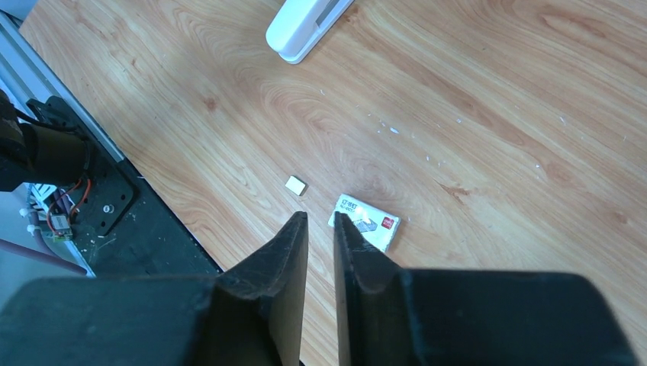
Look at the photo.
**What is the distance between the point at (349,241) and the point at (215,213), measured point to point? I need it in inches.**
10.3 inches.

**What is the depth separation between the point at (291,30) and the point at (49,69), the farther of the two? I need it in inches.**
6.1 inches.

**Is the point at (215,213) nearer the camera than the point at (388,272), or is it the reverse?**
The point at (388,272).

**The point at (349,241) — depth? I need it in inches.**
4.1 inches.

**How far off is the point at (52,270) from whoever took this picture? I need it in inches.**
15.6 inches.

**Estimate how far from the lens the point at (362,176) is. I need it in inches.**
11.6 inches.

